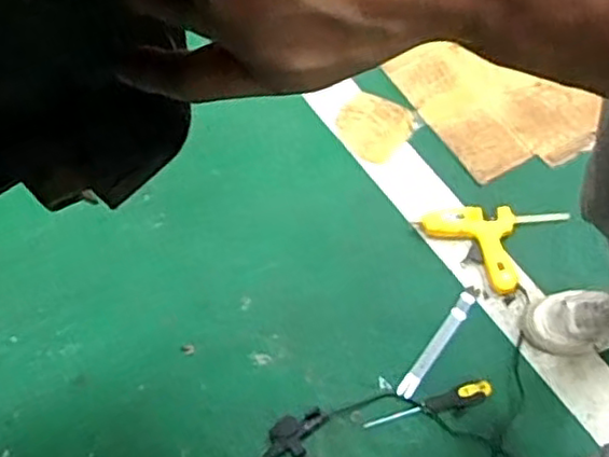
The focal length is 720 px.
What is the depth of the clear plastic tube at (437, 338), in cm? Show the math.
Opposite edges: (475, 289), (402, 396)
Actual size: about 22.5 cm
Size in the image = sqrt((475 - 402)^2 + (396 - 289)^2) = 130 px
Depth = focal length * actual size / size in the image = 720 * 22.5 / 130 = 124.6 cm
